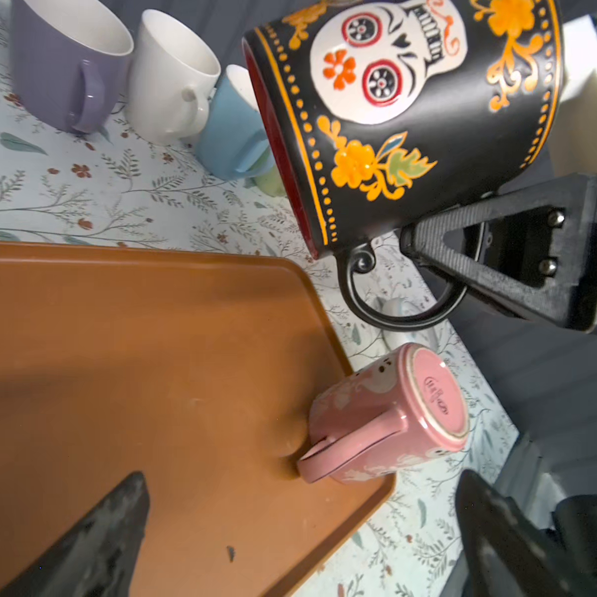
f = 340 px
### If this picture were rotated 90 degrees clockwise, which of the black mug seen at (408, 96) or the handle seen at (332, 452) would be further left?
The handle

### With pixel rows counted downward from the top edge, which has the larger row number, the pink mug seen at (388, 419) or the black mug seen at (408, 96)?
The pink mug

